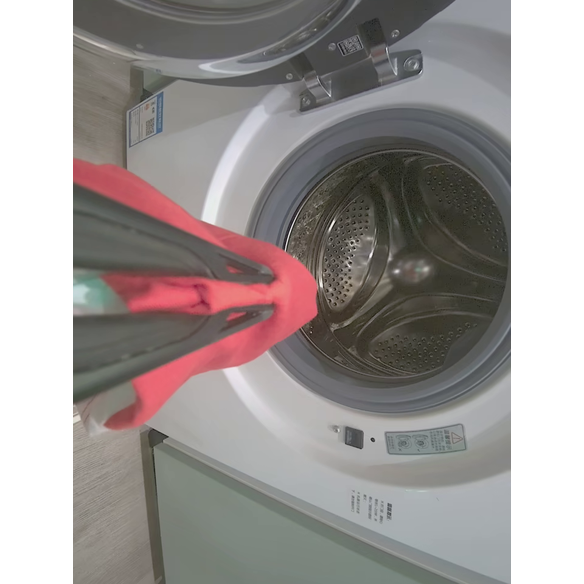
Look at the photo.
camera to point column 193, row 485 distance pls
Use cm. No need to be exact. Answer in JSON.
{"result_cm": 51}
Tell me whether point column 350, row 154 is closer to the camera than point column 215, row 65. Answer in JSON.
{"result": false}
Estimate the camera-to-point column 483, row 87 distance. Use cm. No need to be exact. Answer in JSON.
{"result_cm": 26}
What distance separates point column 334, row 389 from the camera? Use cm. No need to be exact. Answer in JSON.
{"result_cm": 36}
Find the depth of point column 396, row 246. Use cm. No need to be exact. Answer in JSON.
{"result_cm": 68}
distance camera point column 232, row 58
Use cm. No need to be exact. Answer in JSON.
{"result_cm": 21}
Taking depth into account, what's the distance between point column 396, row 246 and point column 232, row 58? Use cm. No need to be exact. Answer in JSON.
{"result_cm": 54}
